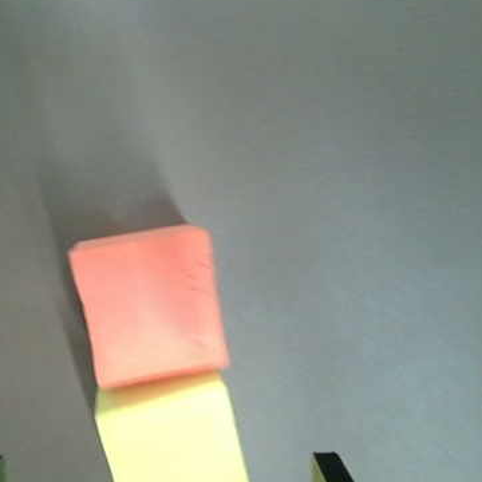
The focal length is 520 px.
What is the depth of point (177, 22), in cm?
26.9
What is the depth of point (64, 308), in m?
0.292
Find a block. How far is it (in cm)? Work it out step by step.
Pixel: (145, 285)
Endpoints: (137, 233), (161, 376)
Size in the image = √((161 - 137)² + (376 - 233)²) = 145 px
True size ≈ 6.5 cm
Depth = focal length · true size / size in the image = 520 · 6.5 / 145 = 23.3 cm
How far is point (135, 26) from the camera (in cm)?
26.9
